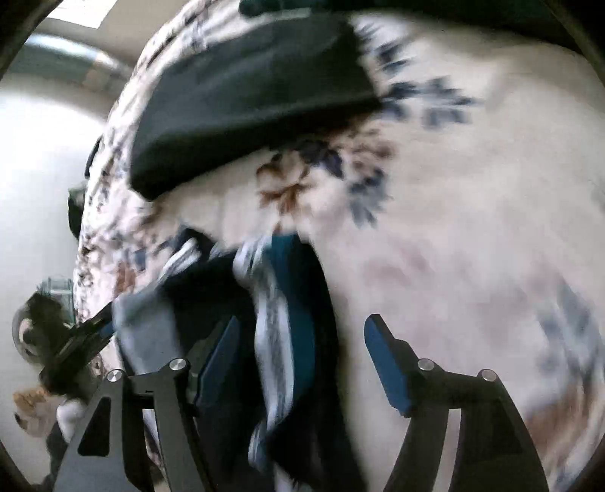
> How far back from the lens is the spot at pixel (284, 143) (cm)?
19.7 cm.
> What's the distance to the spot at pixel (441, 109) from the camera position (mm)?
136 mm.
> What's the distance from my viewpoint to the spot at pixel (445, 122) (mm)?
135 mm.
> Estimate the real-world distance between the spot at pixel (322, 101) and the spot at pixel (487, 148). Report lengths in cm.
14.0 cm.
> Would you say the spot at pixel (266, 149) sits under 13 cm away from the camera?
No.
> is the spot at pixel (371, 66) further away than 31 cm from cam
No.
